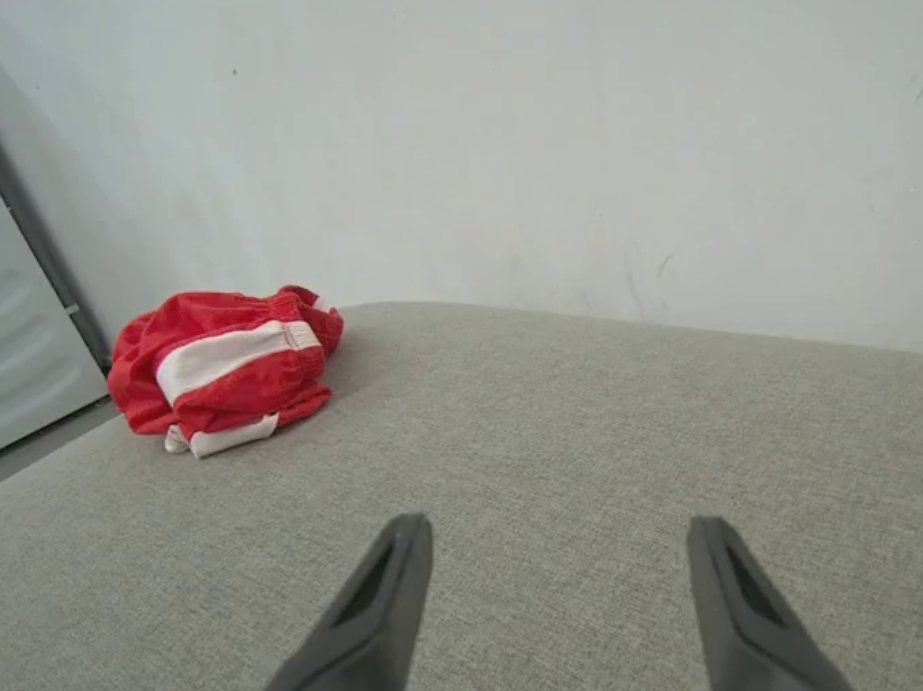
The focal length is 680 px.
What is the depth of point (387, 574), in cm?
9.2
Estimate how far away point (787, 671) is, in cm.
7.7
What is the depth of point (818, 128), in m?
0.470
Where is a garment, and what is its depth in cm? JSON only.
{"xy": [218, 359], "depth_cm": 38.6}
